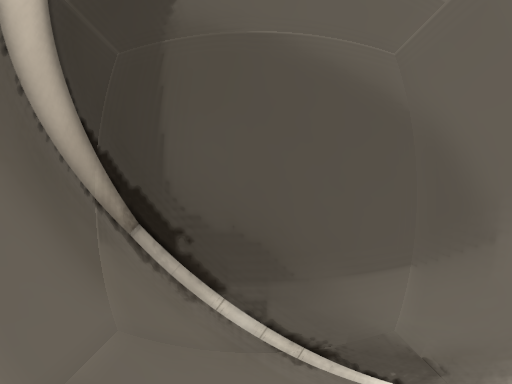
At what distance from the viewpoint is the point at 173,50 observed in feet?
0.22

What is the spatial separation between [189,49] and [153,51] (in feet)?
0.09

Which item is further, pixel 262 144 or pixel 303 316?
pixel 303 316

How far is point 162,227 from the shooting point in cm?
42.1

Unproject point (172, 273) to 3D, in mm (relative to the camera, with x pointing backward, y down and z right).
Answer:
(-956, 427, -438)

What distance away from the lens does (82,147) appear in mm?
368

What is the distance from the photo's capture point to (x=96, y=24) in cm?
7.7

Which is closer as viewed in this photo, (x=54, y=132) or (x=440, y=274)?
(x=440, y=274)

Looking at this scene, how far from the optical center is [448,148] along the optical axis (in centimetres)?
3.7

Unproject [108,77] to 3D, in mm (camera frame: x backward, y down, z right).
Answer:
(-115, -91, -117)

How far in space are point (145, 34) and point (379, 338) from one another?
333 mm

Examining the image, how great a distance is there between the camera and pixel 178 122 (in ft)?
0.34

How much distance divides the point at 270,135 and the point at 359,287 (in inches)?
4.36

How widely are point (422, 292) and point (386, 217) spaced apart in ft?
0.21

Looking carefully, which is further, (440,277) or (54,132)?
(54,132)

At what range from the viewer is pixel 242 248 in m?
0.18

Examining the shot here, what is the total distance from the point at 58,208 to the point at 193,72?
3.80 inches

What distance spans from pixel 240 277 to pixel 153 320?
9.03 inches

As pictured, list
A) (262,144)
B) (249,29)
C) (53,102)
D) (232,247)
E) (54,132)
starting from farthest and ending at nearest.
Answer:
(54,132)
(53,102)
(232,247)
(262,144)
(249,29)

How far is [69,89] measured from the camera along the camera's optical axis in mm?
229

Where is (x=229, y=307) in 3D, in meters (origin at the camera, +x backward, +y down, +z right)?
(-0.974, 0.619, -0.142)

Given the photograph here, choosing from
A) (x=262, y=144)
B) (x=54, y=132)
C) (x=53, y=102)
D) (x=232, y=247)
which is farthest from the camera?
(x=54, y=132)

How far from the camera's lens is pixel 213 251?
0.865 ft
